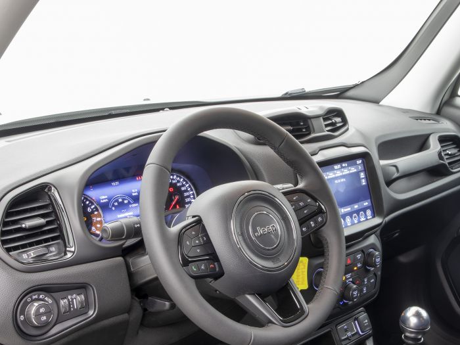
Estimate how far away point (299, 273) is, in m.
1.61
